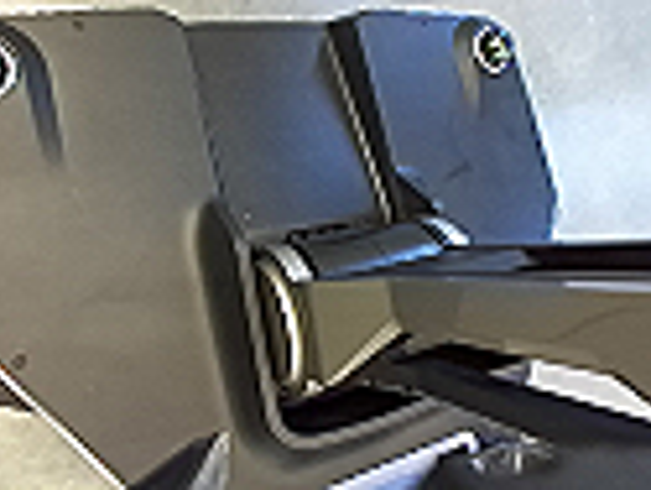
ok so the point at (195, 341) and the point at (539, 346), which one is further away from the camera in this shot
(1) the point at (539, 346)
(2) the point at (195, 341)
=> (2) the point at (195, 341)
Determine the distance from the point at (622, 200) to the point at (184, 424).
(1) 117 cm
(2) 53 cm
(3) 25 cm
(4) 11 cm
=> (1) 117 cm
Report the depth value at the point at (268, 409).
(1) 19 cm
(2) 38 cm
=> (2) 38 cm
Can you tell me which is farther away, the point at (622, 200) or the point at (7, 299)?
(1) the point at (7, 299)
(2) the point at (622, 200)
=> (2) the point at (622, 200)
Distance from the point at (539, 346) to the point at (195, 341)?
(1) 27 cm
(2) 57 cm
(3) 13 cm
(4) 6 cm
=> (1) 27 cm
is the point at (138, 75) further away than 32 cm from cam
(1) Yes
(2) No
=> (1) Yes
